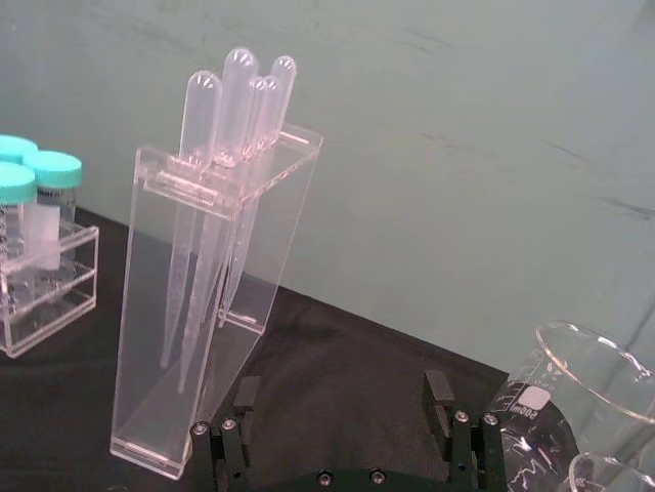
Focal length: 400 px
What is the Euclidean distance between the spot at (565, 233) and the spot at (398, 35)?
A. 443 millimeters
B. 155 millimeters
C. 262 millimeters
A.
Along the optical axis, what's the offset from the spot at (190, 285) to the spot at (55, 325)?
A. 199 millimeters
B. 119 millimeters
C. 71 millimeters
B.
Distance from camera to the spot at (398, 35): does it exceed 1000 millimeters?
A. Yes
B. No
B.
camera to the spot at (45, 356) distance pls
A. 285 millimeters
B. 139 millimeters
A.
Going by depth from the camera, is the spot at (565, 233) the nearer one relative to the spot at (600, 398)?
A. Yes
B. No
B.
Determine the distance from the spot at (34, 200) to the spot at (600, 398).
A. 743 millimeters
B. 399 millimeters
B.
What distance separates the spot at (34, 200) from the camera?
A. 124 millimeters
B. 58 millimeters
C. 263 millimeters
C.
